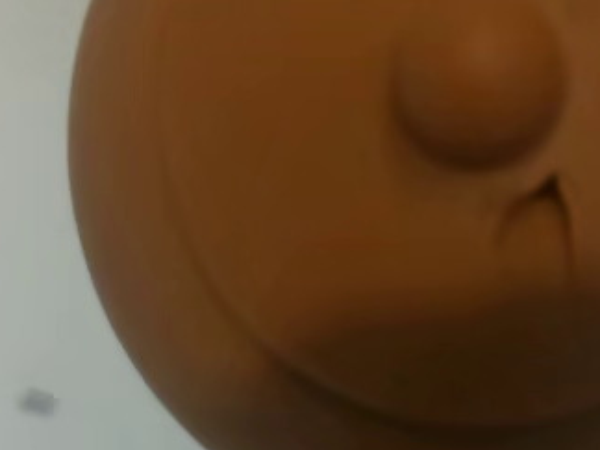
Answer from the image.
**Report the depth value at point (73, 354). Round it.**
Roughly 15 in from the viewpoint.

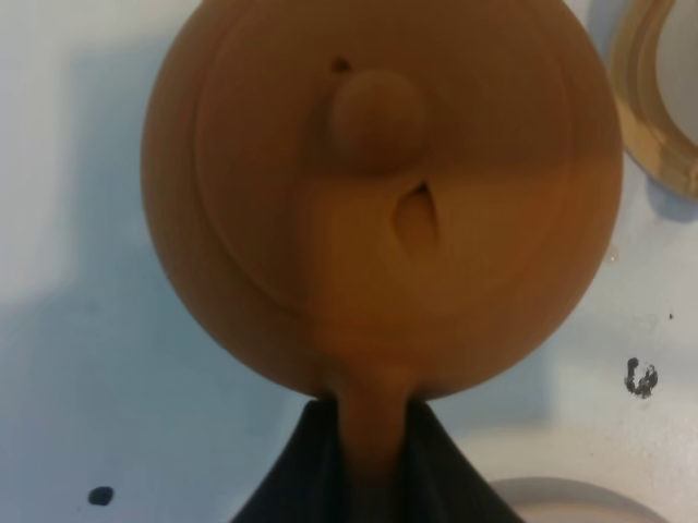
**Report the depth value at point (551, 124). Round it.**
Roughly 4 in from the viewpoint.

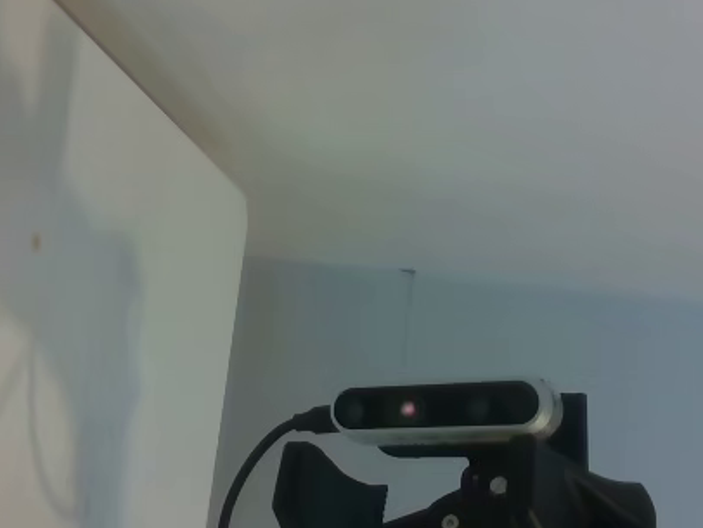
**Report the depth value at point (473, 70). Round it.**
Roughly 22 in from the viewpoint.

